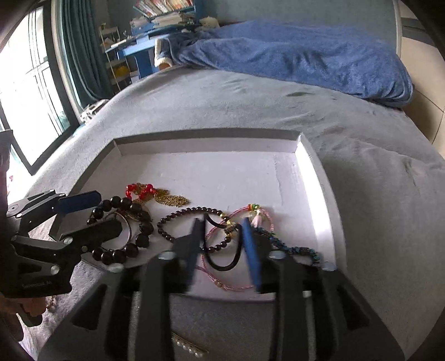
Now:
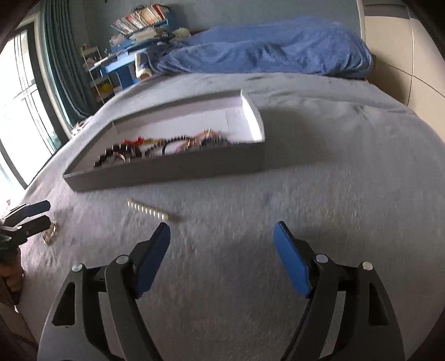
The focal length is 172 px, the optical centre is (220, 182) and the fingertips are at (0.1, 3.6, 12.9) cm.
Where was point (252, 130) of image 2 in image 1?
[313, 214]
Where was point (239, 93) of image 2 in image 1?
[297, 137]
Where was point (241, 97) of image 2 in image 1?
[298, 142]
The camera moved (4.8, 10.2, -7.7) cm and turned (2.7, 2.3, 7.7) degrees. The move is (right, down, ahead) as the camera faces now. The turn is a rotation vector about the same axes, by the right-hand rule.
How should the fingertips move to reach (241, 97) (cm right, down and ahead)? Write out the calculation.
In image 1: (298, 142)
Lens distortion: too large to triangulate
Depth by eye: about 29.0 cm
Right of the camera: about 4.0 cm
Down from the camera: about -15.9 cm
Offset = (right, down, depth) - fingertips = (4.0, -15.9, 29.0) - (0.1, 3.6, 12.9) = (3.9, -19.5, 16.1) cm
Between the fingers? no
